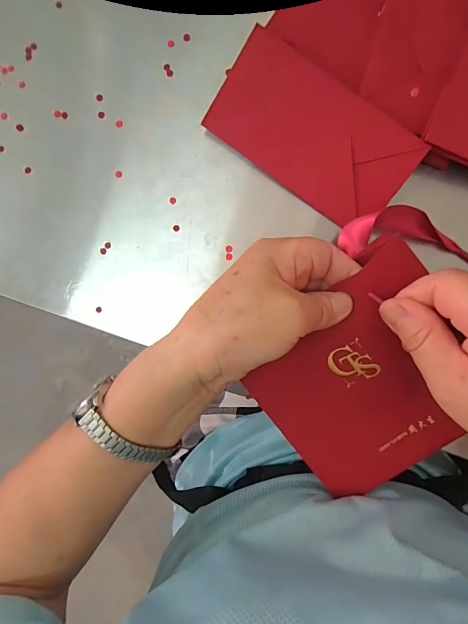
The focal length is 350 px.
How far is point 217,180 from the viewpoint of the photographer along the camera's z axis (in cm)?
25.7

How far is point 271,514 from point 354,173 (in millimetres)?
239

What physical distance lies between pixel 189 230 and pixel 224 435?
0.764 feet

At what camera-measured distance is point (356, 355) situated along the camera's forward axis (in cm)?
22.4

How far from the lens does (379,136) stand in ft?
0.751

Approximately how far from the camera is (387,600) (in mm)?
168

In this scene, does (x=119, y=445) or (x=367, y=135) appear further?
(x=367, y=135)

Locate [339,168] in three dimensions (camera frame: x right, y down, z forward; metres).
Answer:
(0.073, -0.099, 0.240)

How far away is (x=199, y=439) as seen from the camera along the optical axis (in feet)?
1.351

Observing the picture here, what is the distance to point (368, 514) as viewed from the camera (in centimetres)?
22.7

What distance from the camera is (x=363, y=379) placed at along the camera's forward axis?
0.759 ft

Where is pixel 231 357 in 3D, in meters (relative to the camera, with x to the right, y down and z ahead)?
(-0.001, 0.023, 0.173)

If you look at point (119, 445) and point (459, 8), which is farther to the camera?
point (459, 8)

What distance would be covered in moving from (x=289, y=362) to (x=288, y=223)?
103mm

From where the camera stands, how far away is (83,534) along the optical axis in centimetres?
21.7

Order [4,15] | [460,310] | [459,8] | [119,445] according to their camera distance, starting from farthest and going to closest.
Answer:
1. [4,15]
2. [459,8]
3. [119,445]
4. [460,310]

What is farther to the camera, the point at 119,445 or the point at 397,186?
the point at 397,186

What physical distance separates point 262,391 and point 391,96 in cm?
21.3

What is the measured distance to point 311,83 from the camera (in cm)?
23.0

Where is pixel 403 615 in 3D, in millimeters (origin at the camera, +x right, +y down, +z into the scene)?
(78, 140, 161)

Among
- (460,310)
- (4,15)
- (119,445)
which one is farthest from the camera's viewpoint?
(4,15)

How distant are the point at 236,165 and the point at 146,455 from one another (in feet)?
0.676

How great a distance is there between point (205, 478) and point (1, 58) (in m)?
0.398
